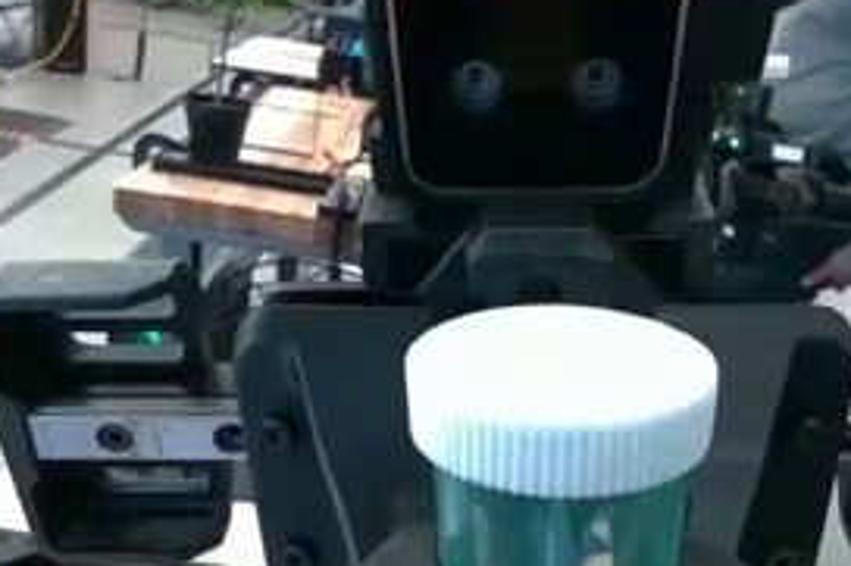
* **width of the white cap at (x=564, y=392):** 2.7 centimetres
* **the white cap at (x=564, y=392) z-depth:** 8.7 centimetres
